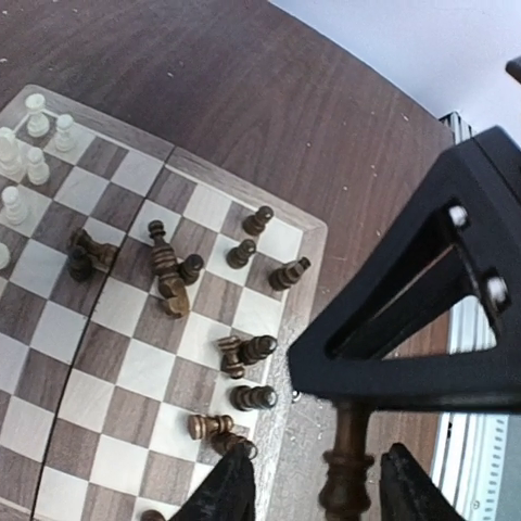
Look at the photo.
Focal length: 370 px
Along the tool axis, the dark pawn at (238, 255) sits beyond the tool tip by 16.1 cm.
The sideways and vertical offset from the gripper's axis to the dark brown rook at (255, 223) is 4.6 cm to the left and 1.1 cm up.
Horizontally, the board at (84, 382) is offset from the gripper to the left.
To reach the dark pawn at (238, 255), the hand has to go left.
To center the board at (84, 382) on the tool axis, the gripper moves 13.5 cm to the left and 4.5 cm down.
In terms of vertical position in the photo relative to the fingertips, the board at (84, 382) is further up.
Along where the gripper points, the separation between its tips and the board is 7.0 cm.
